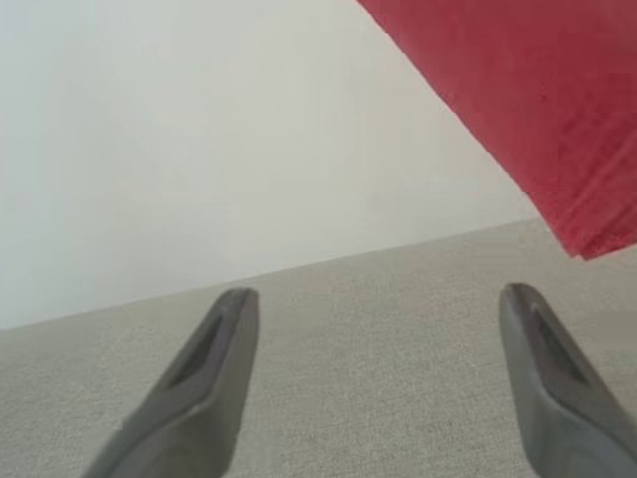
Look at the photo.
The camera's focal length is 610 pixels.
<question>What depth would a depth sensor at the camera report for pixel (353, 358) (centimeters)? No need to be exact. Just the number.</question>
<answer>37</answer>
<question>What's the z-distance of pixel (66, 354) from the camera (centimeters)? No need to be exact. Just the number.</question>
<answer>47</answer>
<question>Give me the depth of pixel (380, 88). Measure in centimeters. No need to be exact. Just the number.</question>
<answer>66</answer>
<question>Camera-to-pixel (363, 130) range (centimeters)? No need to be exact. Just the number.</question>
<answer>68</answer>
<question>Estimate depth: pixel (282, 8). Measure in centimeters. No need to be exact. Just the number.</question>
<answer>64</answer>
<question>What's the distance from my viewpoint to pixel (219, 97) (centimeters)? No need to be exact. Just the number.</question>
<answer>67</answer>
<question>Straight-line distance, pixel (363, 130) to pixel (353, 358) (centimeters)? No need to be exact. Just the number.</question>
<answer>36</answer>
